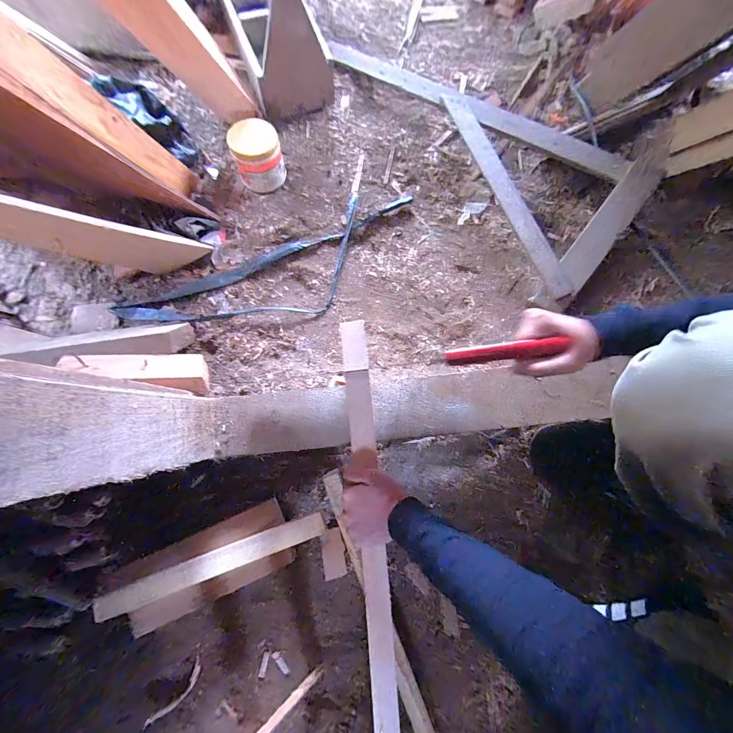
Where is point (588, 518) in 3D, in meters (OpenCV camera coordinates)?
(0.346, 0.238, 0.502)

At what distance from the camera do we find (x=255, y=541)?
0.47 metres

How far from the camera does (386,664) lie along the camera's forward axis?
1.534 ft

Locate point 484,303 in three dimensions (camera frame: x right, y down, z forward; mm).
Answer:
(239, -128, 650)

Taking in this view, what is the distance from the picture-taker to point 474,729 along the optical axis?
0.49 metres

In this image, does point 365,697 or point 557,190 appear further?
point 557,190

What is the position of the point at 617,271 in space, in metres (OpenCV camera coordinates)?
(0.491, -0.186, 0.630)

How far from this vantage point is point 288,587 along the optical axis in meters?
0.51

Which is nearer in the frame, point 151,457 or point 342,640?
point 151,457

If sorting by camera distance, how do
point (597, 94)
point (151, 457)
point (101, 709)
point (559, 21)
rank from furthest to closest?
point (559, 21), point (597, 94), point (101, 709), point (151, 457)

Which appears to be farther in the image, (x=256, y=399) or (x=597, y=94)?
(x=597, y=94)

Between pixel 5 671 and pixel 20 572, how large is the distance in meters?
0.12

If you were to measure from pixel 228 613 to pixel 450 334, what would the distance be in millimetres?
599

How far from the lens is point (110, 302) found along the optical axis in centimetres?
65.0

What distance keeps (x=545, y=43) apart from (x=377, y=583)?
3.929ft

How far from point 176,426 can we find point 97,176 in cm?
44.5

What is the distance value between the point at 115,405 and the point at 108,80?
0.74 metres

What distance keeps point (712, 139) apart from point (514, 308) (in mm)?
408

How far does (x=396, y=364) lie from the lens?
2.035 ft

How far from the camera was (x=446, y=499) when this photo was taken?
54.6 cm

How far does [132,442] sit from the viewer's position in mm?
331

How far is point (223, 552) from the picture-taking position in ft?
1.53

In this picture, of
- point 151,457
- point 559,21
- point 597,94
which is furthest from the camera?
point 559,21
